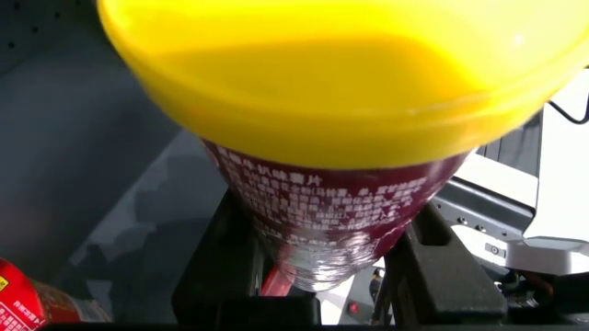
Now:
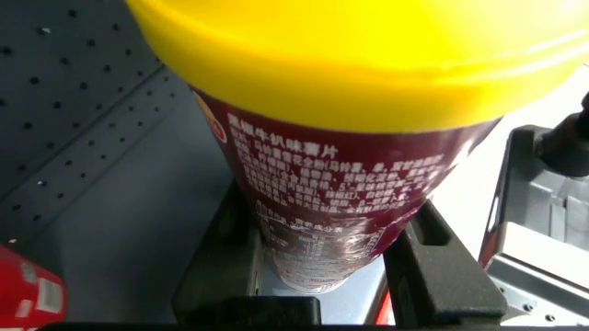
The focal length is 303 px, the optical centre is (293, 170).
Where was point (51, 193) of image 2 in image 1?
out of view
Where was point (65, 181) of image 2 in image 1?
out of view
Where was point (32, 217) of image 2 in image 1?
out of view
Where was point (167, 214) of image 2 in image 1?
[87, 103]
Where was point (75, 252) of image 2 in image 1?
out of view
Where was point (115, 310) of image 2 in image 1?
[26, 193]
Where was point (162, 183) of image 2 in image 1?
[82, 72]
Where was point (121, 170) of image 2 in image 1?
[34, 59]
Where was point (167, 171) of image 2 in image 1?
[88, 60]
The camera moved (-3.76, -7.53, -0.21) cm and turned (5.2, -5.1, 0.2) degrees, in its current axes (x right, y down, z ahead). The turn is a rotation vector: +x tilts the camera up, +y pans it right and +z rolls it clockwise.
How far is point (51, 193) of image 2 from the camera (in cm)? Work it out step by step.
Same point in image 1: out of view, so can't triangulate
Estimated depth ≈ 26.8 cm
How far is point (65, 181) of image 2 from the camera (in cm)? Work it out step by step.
Same point in image 1: out of view, so can't triangulate
Estimated depth ≈ 27.5 cm
